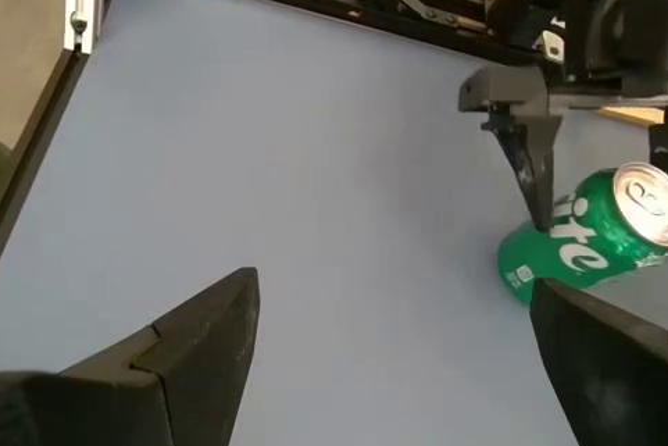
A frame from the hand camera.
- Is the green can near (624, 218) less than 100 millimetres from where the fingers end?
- no
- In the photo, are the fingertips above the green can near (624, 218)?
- no
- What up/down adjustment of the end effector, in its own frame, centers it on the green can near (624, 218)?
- down: 32 millimetres
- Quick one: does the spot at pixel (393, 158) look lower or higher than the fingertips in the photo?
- higher
